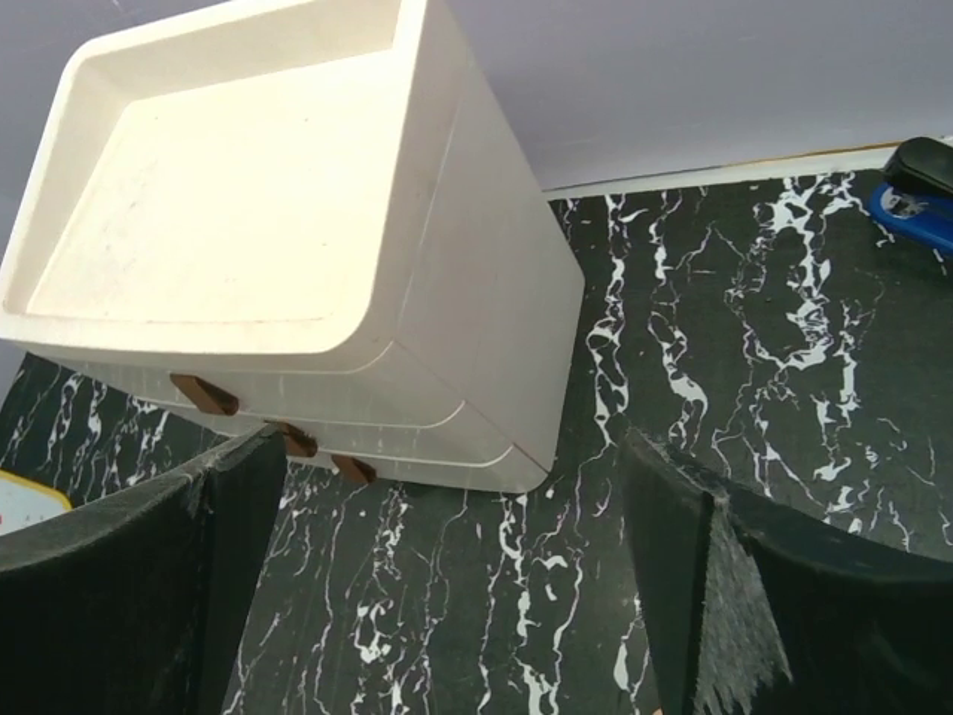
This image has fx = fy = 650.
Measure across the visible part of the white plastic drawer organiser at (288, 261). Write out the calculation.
Real span: about 36.8 cm
Edges: (46, 128), (579, 296)
Span in pixels = sqrt((579 - 46)^2 + (296 - 128)^2) = 559 px
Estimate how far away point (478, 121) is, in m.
0.336
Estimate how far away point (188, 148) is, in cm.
38.4
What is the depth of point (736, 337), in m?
0.456
